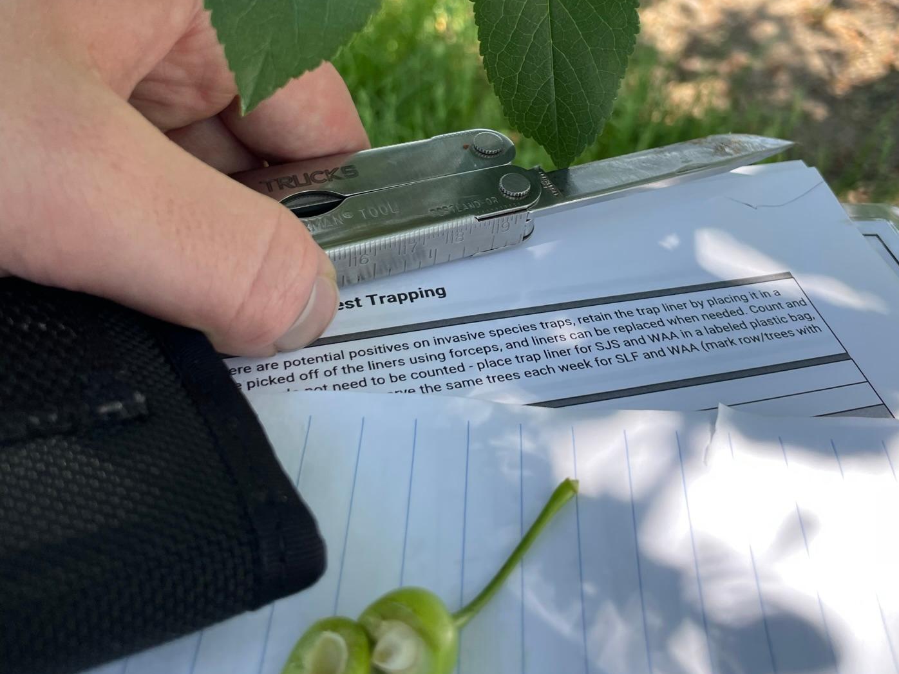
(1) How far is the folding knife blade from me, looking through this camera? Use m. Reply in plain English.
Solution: Around 0.36 metres.
